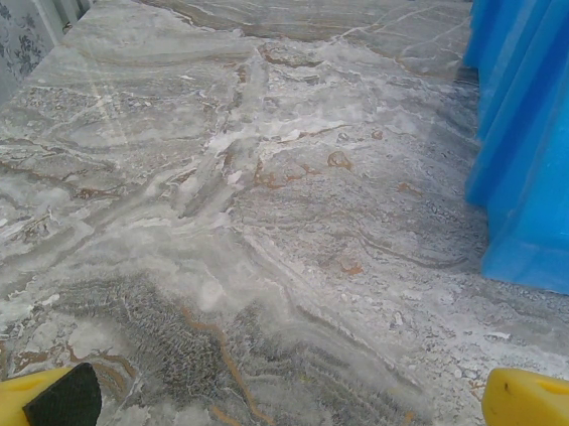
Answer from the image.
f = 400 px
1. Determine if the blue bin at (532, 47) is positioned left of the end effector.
no
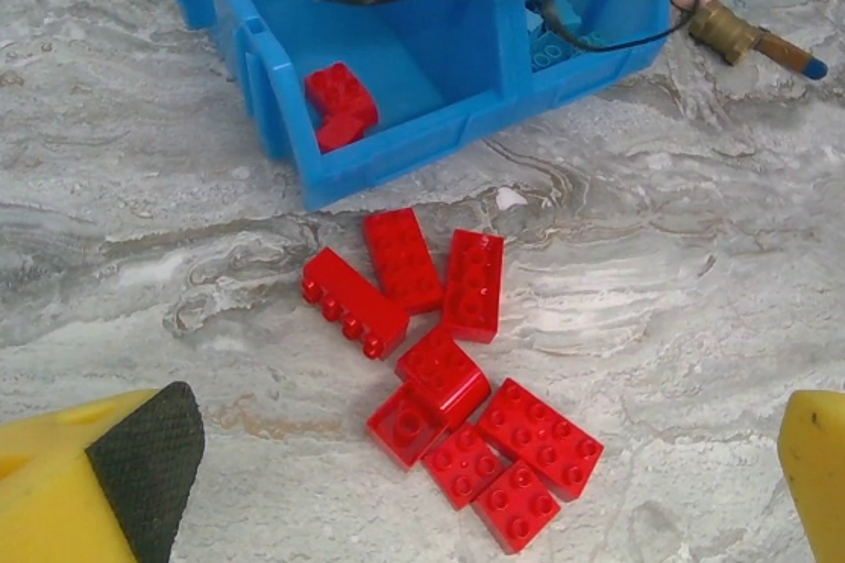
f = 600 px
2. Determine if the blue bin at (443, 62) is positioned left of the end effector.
yes
